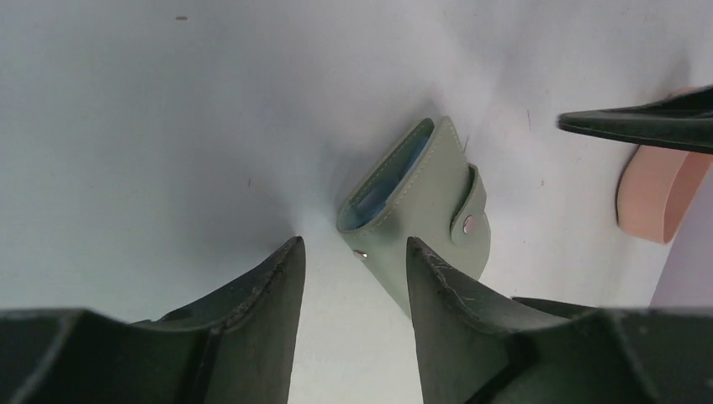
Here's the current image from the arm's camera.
(1) On which side, left or right, of the fingers is the card holder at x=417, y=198? Answer in a sentence.
Solution: To center on the card holder, the arm must translate right.
(2) Robot, how far forward along the gripper's pointing direction is the card holder from your fingertips? Answer in a sentence.
Solution: The axial distance from the jaws to the card holder is 0.025 m.
